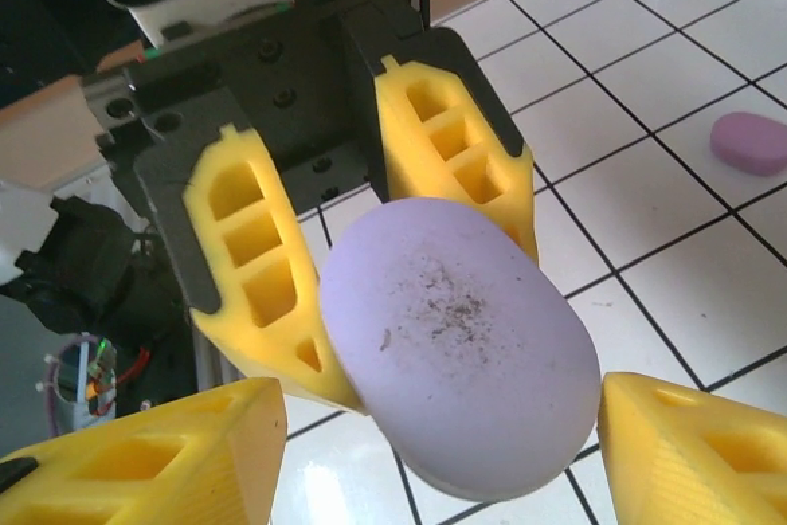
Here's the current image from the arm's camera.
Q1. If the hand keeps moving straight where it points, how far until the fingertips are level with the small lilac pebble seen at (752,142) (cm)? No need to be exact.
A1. 31 centimetres.

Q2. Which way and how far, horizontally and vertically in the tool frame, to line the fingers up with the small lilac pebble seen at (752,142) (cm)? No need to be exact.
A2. 24 centimetres to the right / 6 centimetres down.

